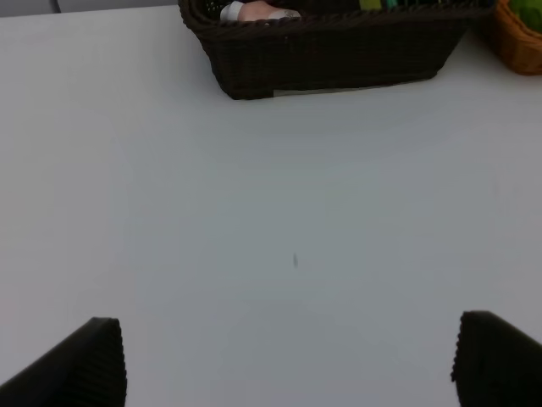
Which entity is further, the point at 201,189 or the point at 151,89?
the point at 151,89

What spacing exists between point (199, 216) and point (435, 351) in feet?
0.689

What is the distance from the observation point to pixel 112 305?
0.377 m

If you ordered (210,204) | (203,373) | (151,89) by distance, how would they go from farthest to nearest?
(151,89), (210,204), (203,373)

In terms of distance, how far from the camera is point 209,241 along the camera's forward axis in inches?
16.31

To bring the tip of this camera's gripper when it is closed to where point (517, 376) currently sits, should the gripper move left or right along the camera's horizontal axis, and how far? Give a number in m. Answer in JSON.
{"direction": "right", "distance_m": 0.041}

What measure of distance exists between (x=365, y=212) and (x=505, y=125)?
187 millimetres

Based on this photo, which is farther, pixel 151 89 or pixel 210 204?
pixel 151 89

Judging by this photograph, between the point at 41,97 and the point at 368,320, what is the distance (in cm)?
37.5

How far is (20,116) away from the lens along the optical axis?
0.489 m

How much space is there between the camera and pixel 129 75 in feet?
1.749

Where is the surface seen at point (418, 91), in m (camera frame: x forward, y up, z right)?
(0.538, 0.120, 0.149)

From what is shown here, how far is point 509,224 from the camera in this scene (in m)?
0.438

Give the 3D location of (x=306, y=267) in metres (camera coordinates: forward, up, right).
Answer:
(0.403, -0.048, 0.025)

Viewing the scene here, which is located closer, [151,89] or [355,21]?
[355,21]

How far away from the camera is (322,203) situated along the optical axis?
17.49 inches

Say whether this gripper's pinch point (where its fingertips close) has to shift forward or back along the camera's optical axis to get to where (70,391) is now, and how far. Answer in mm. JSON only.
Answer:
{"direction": "back", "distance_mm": 30}

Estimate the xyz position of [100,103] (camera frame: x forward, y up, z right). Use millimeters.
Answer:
(506, 100, -171)

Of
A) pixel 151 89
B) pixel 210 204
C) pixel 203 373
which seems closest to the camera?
pixel 203 373

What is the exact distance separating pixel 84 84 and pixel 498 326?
50.0 cm

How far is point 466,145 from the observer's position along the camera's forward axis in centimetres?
49.3

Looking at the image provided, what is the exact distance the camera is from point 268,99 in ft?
1.709

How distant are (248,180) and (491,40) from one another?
32.4 centimetres

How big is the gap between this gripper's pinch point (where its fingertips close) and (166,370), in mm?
252

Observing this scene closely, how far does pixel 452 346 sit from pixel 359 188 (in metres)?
0.153

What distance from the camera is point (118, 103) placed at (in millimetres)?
507

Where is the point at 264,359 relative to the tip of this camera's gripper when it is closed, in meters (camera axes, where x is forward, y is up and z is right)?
(0.233, -0.076, -0.011)
